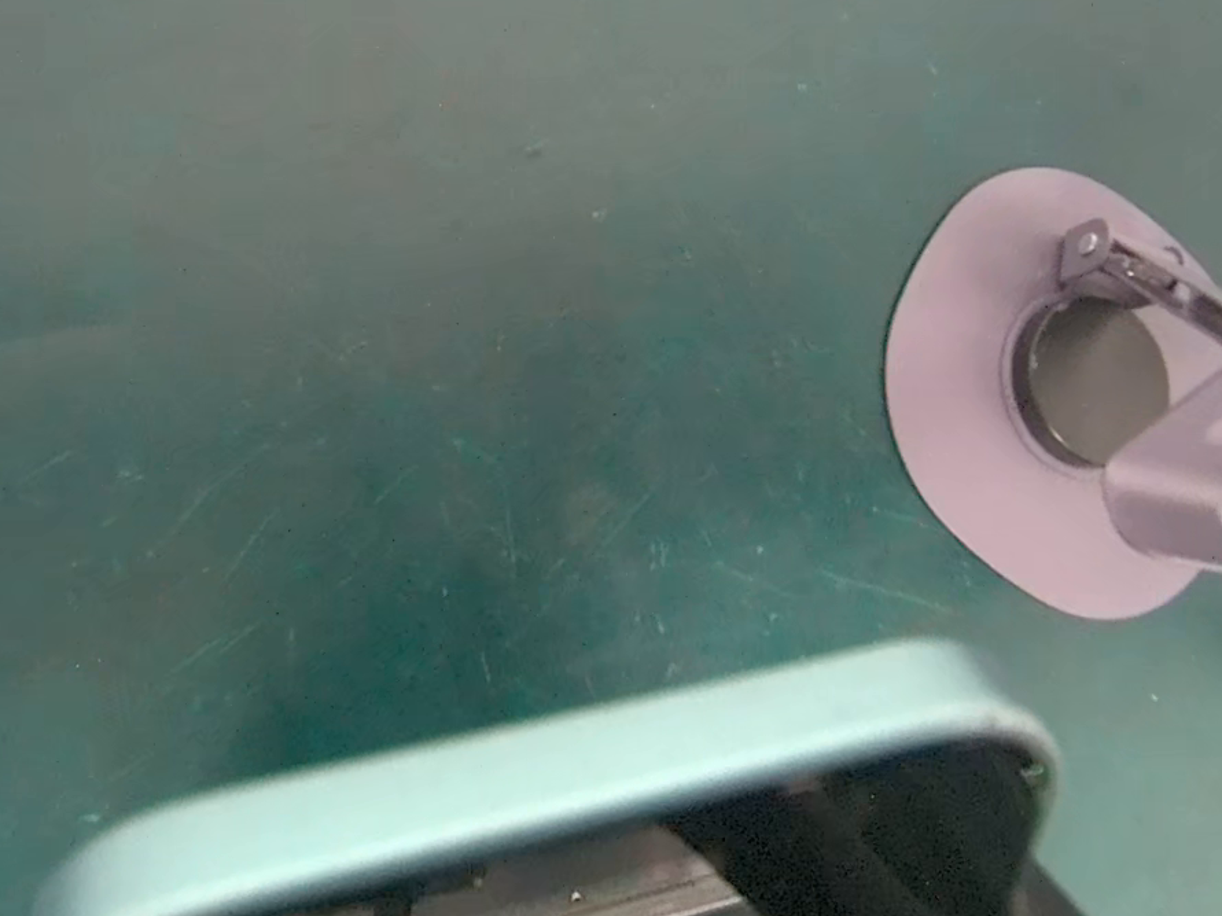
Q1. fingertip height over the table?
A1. Approximately 7 centimetres

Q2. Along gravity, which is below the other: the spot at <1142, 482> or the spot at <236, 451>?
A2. The spot at <236, 451>

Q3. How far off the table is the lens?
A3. Approximately 17 centimetres

